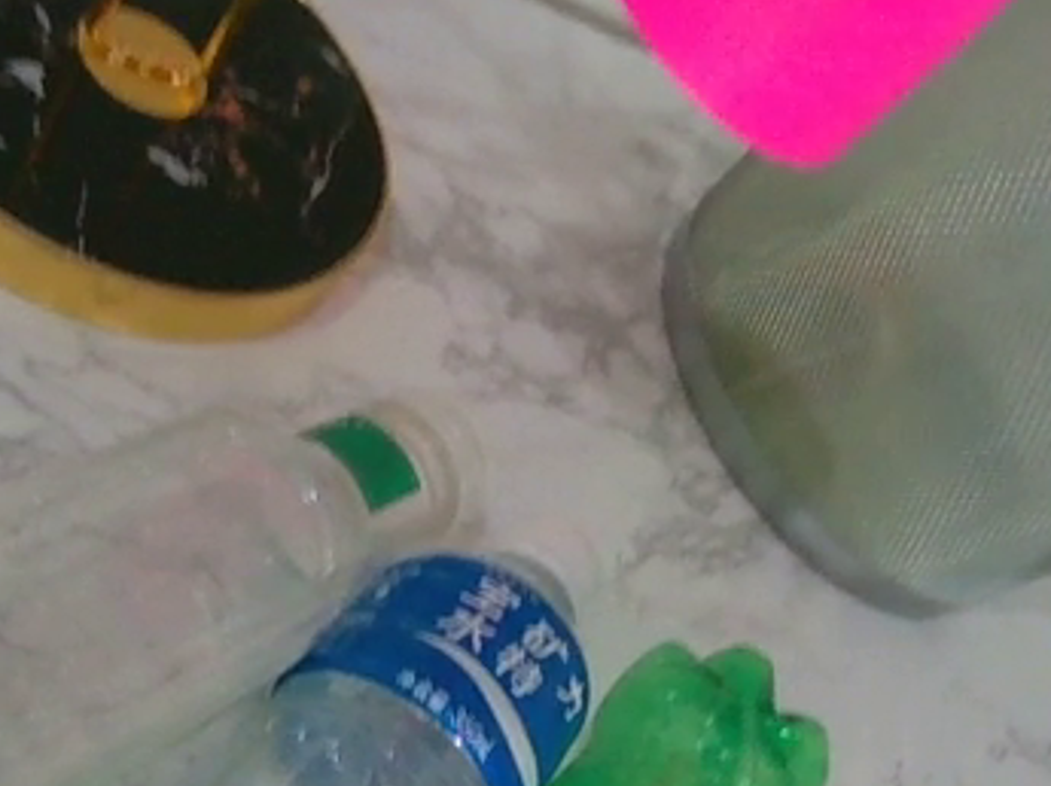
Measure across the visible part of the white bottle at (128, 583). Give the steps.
Physical span ≈ 5.7 cm
Edges: (79, 459), (188, 734)
Apparent span = √((188 - 79)² + (734 - 459)²) = 296 px
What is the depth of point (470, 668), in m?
0.26
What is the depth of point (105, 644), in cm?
21.9
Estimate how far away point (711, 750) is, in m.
0.29
